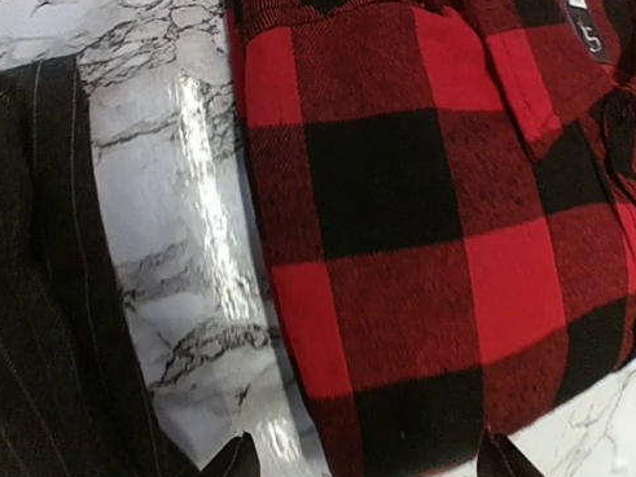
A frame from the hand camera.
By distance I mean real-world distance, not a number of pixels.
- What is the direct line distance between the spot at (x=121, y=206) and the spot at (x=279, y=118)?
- 5.6 centimetres.
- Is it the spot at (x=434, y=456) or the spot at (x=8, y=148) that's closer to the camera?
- The spot at (x=8, y=148).
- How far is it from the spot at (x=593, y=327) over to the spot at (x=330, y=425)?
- 9.8 centimetres.
